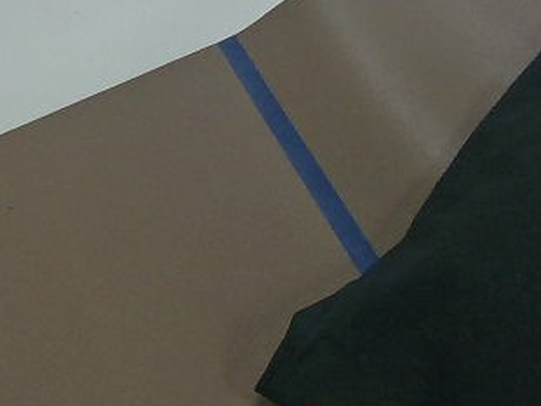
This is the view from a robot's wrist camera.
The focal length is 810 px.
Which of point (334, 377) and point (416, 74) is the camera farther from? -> point (416, 74)
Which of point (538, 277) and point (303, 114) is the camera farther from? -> point (303, 114)
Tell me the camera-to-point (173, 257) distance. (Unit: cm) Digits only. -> 34.8
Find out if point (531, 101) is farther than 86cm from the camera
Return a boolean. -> False
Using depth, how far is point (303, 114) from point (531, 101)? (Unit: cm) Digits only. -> 10.2
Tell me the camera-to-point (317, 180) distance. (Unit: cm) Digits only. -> 36.3
